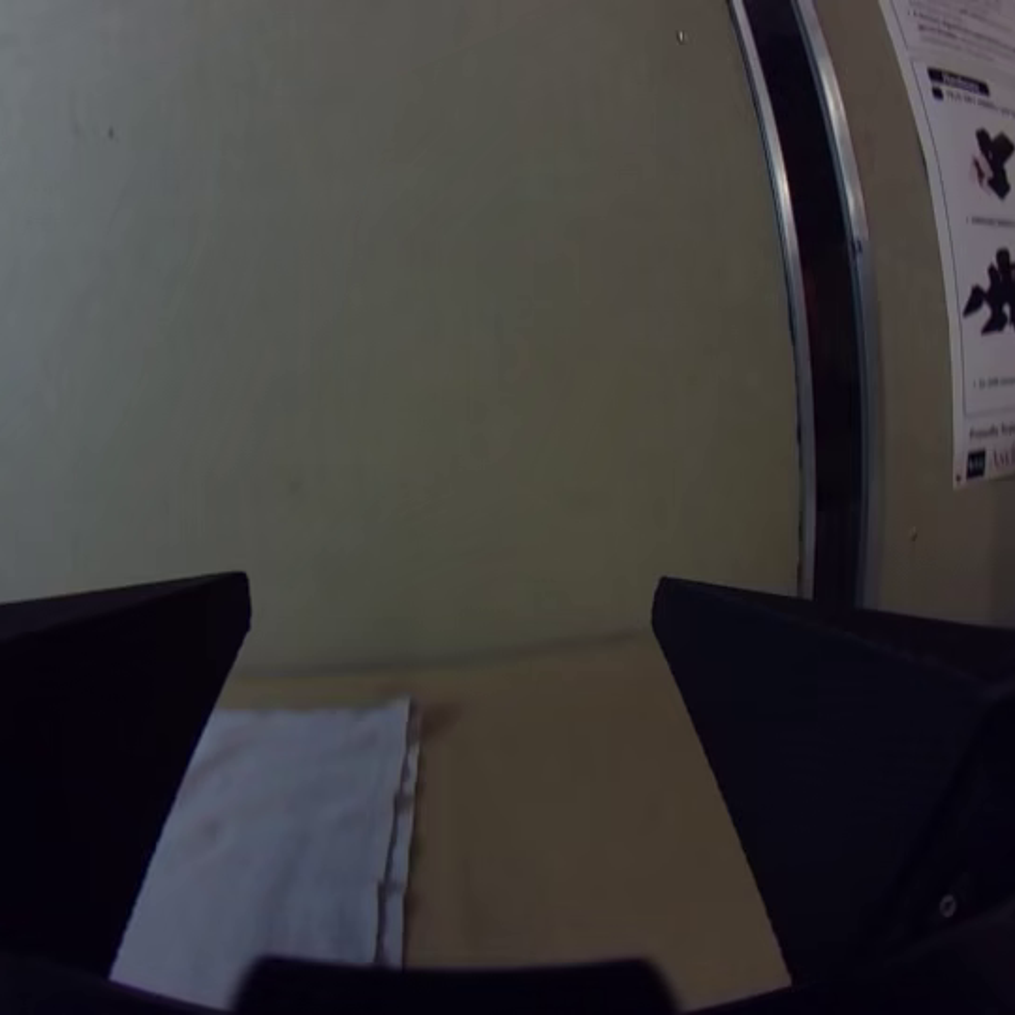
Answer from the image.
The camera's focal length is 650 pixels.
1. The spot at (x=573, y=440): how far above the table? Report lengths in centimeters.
19.4 centimeters
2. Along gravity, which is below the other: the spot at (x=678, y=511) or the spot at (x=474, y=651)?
the spot at (x=474, y=651)
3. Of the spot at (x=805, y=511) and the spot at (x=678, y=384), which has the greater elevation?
the spot at (x=678, y=384)
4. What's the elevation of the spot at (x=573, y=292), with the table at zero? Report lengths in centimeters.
32.7 centimeters
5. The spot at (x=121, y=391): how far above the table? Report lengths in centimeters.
28.5 centimeters
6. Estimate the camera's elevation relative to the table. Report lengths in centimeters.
27.9 centimeters
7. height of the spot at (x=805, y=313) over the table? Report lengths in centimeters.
29.3 centimeters
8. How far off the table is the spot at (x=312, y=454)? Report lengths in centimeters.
20.6 centimeters
